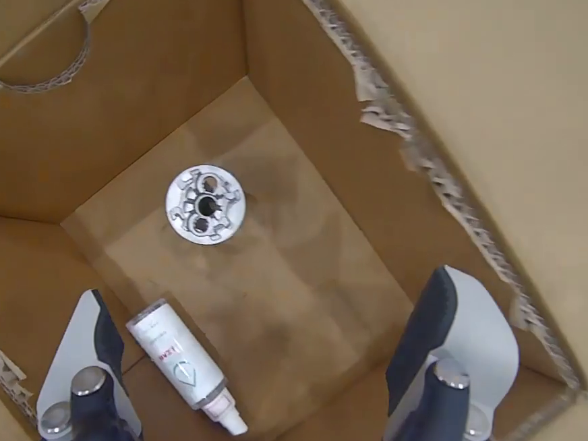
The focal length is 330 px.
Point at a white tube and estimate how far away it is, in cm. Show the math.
Location: (159, 330)
Opposite edges: (143, 310), (242, 433)
Size in the image = √((242 - 143)² + (433 - 310)²) = 158 px
True size ≈ 13.8 cm
Depth = focal length · true size / size in the image = 330 · 13.8 / 158 = 28.8 cm
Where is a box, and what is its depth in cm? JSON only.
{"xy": [417, 87], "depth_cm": 14.7}
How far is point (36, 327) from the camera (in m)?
0.20
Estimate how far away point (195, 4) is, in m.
0.18
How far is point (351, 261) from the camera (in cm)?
30.9
